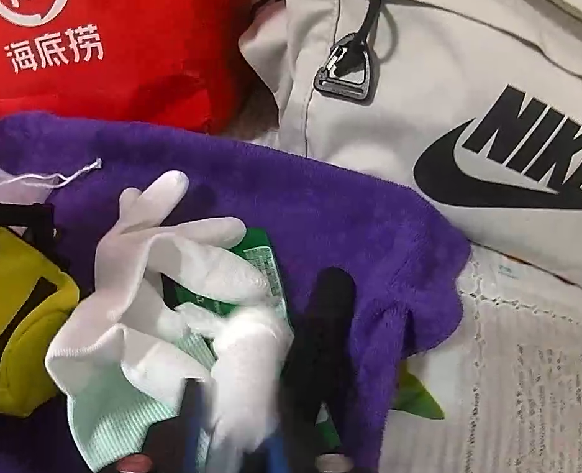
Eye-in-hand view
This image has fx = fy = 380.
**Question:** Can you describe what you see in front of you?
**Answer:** A white glove and several other items lie on a purple fuzzy cloth, with a red bag and a pale Nike bag behind it and a yellow-green item at the left.

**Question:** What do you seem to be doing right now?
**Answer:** Handling a white glove

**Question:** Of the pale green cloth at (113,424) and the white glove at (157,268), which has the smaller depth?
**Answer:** pale green cloth

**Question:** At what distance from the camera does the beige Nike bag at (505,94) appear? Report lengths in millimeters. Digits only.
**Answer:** 163

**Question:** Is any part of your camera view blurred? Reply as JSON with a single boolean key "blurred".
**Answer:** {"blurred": true}

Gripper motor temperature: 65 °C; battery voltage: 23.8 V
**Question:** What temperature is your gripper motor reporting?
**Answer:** 65 °C

